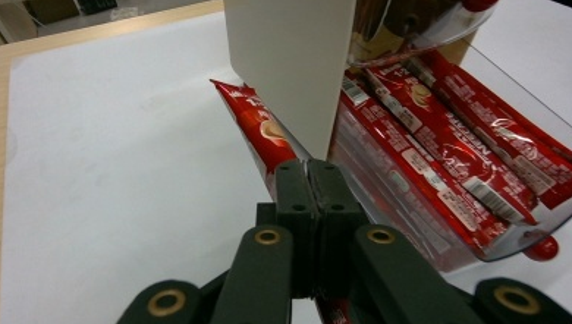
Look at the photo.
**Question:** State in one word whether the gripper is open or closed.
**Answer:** Closed

**Question:** The sachet @ column 257, row 129 — depth in centimetres?
**Answer:** Around 13.6 centimeters.

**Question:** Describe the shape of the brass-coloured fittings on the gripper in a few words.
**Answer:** Round, ring-shaped

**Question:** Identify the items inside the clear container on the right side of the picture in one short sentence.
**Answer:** They are red stick-shaped packets with printed labels.

**Question:** Give me the direct distance from the surface at column 255, row 85 to the sachet @ column 257, row 129. I need it in centimetres.
**Answer:** Around 15.6 centimeters.

**Question:** Note to self: check how much farther the surface at column 255, row 85 is from the camera than the surface at column 508, row 236. I need it in centimetres.
**Answer:** Around 10.0 centimeters.

